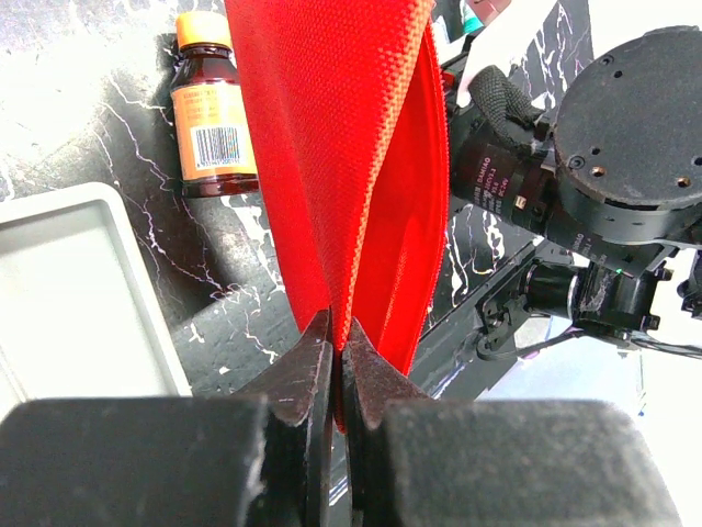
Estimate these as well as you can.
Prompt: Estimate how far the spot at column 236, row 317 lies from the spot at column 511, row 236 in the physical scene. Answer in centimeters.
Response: roughly 33.7 centimeters

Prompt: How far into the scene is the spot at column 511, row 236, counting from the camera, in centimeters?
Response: roughly 49.1 centimeters

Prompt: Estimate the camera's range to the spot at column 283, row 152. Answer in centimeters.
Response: roughly 13.8 centimeters

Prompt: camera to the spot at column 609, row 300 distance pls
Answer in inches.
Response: roughly 16.3 inches

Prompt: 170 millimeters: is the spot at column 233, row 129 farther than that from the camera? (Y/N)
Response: Y

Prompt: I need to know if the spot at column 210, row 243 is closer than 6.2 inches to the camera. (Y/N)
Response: N

